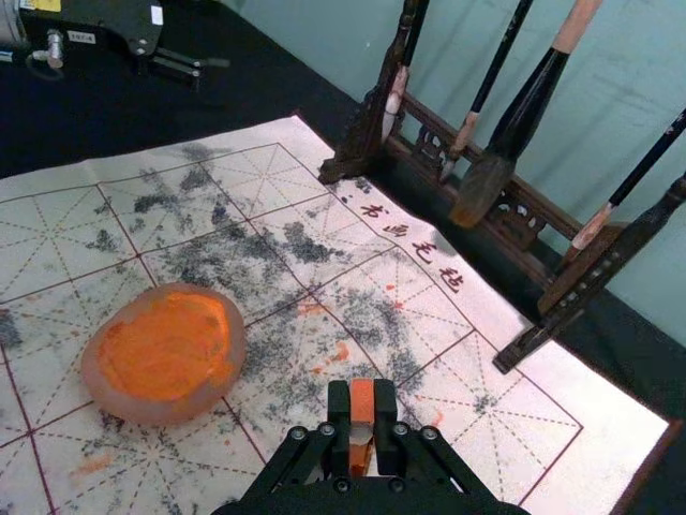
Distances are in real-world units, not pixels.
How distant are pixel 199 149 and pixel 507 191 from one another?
0.313 meters

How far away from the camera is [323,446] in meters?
0.138

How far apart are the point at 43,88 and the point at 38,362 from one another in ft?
1.170

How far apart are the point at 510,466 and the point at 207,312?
22.7 centimetres

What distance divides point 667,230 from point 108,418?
0.451m

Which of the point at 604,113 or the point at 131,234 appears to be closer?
the point at 131,234

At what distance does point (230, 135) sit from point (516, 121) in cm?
31.5

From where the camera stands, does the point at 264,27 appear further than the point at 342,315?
Yes

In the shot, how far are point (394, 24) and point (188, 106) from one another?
0.269 m

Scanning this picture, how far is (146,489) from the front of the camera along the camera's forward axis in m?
0.227

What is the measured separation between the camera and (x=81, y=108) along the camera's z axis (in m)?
0.456

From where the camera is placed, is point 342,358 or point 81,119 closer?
point 342,358

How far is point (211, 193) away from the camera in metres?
0.405

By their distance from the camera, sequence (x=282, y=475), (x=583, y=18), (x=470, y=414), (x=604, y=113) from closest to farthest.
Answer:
(x=282, y=475), (x=583, y=18), (x=470, y=414), (x=604, y=113)

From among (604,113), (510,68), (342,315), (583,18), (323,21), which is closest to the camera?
(583,18)

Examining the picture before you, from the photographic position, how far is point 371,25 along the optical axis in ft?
1.755

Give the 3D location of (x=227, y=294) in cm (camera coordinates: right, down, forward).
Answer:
(-8.7, 2.9, 32.8)

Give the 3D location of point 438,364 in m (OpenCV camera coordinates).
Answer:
(0.074, 0.080, 0.317)

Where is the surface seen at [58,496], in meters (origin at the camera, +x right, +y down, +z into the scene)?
(-0.147, 0.124, 0.218)

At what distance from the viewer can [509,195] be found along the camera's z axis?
33.0cm

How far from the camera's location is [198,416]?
0.260 meters

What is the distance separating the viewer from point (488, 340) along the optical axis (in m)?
0.342

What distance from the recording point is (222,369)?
266 millimetres
